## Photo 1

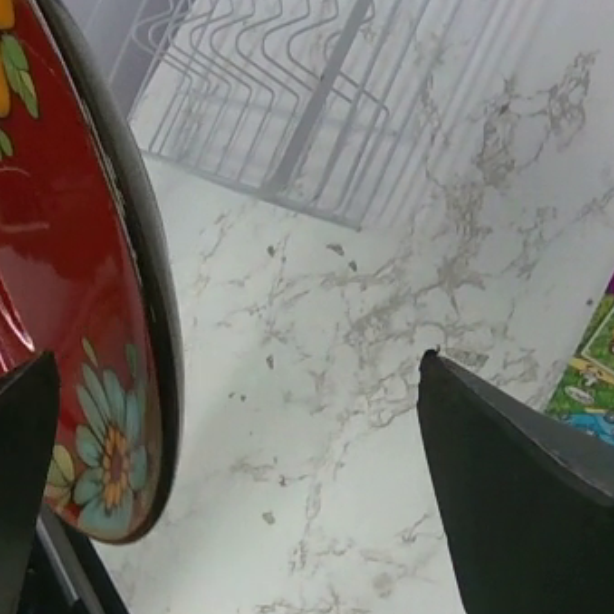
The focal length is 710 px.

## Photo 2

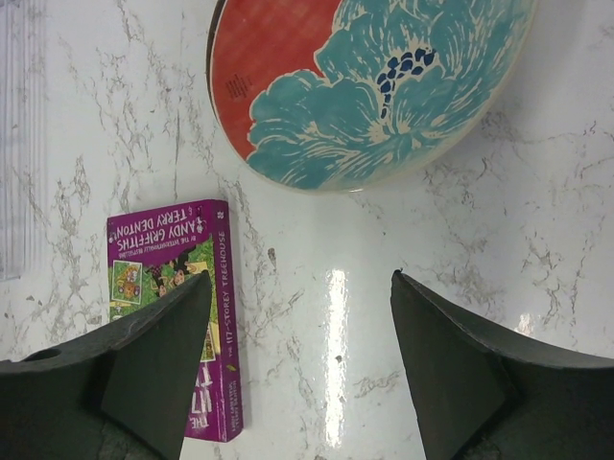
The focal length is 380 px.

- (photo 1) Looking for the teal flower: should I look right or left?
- Left.
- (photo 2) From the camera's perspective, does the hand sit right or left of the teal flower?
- Left.
